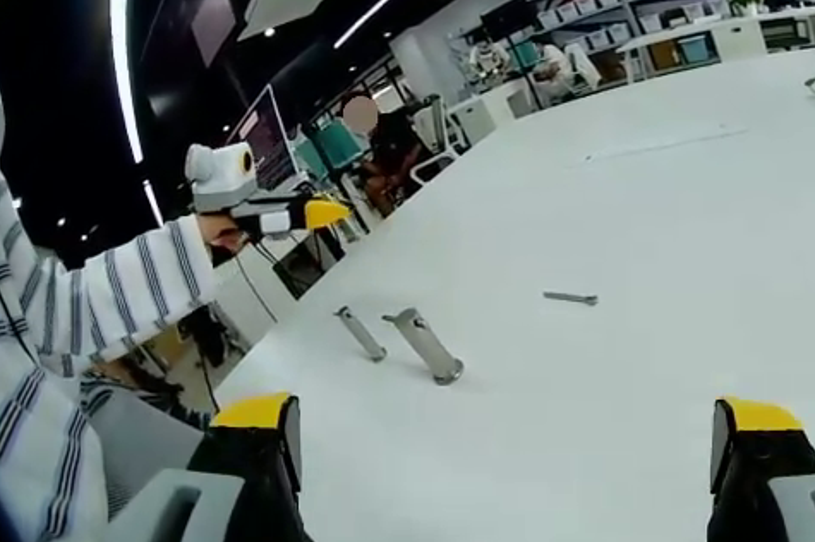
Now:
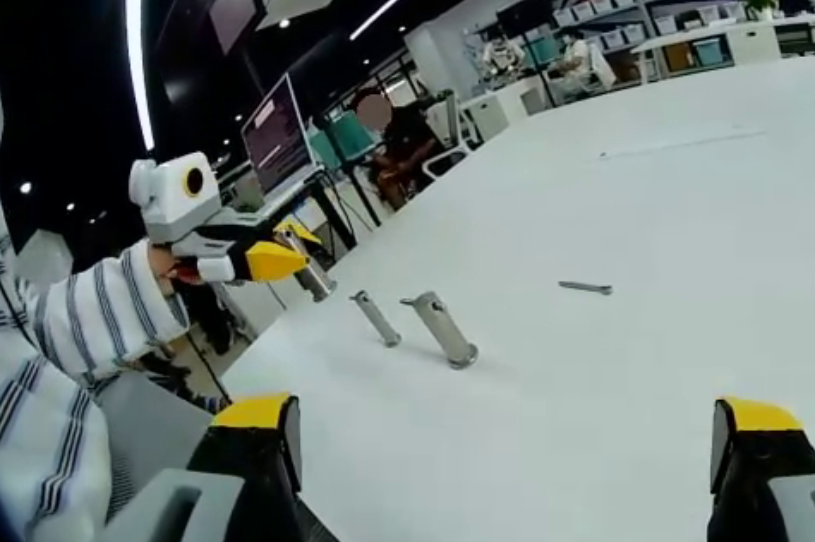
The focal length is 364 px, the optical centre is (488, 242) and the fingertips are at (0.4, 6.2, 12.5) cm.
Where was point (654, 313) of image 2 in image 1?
[641, 321]
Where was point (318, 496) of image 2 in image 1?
[311, 513]
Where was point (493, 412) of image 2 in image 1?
[480, 428]
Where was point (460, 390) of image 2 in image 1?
[447, 404]
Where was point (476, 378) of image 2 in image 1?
[463, 392]
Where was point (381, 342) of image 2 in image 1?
[367, 356]
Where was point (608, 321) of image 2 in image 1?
[594, 330]
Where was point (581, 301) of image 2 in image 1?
[566, 311]
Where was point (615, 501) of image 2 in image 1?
[606, 514]
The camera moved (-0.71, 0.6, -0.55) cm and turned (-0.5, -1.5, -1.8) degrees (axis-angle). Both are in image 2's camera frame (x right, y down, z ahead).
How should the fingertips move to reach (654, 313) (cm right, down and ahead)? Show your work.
Match in image 1: (641, 321)
Lens distortion: noticeable, but triangulation still works here
With the camera's turn undone = (641, 321) rotated by (0.5, 1.5, 1.8) degrees = (649, 324)
Disparity in y = 324 - 313 = 11 px
Pixels from centre = 324 - 242 = 82 px
Depth = (focal length * move down - pixels from centre * move ahead) / disparity = (364 * 0.6 - 82 * (-0.55)) / 11 = (218.4 - (-45.1)) / 11 = 263.5 / 11 = 24.0 cm
Right of the camera ~ 11.9 cm
Down from the camera ~ 5.1 cm
From the fingertips = (right, down, depth) - fingertips = (11.9, 5.1, 24.0) - (0.4, 6.2, 12.5) = (11.5, -1.1, 11.5) cm
Between the fingers? no
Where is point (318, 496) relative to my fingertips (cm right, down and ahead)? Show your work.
Match in image 1: (311, 513)
Lens distortion: too large to triangulate
Estimated depth ~ 19.9 cm
Right of the camera ~ -12.7 cm
Down from the camera ~ 18.9 cm
From the fingertips = (right, down, depth) - fingertips = (-12.7, 18.9, 19.9) - (0.4, 6.2, 12.5) = (-13.1, 12.7, 7.4) cm
Between the fingers? no
